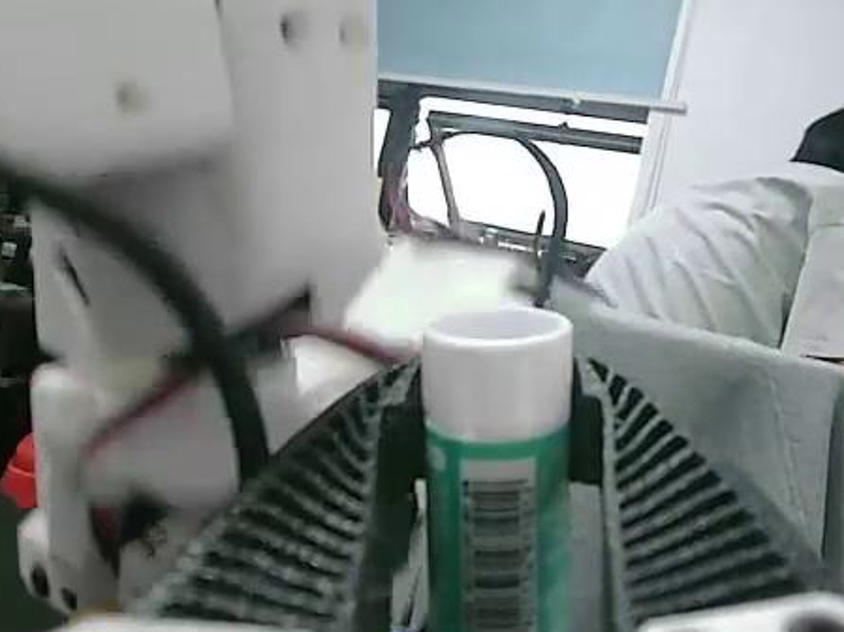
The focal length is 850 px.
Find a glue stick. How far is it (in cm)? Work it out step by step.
Pixel: (499, 520)
Endpoints: (427, 494), (566, 494)
Span in pixels = 566 − 427 = 139 px
Real span ≈ 2.0 cm
Depth = focal length × real span / span in pixels = 850 × 2.0 / 139 = 12.2 cm
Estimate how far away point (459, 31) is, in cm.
267.9
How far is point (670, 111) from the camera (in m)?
2.305
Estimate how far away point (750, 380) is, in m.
0.569
